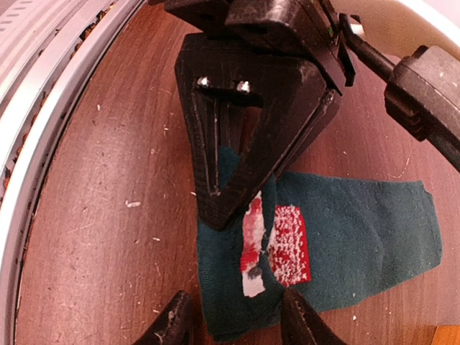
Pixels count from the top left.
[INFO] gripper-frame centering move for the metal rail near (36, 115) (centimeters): 12.5 left and 7.3 up
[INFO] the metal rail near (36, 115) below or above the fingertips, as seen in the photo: above
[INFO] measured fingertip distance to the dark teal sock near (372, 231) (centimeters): 11.1
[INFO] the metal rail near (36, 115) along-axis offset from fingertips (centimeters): 5.8
